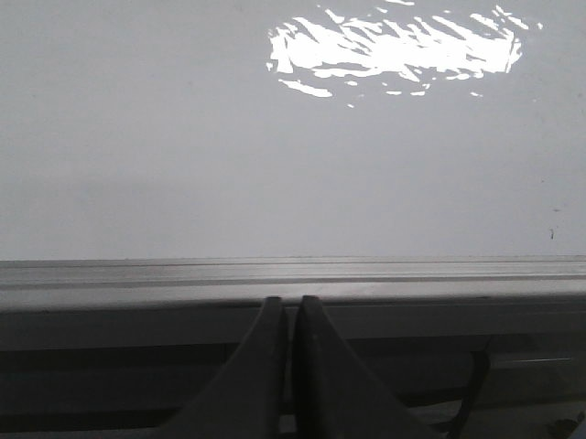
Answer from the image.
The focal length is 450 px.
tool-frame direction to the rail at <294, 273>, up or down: down
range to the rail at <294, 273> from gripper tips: 6.9 centimetres
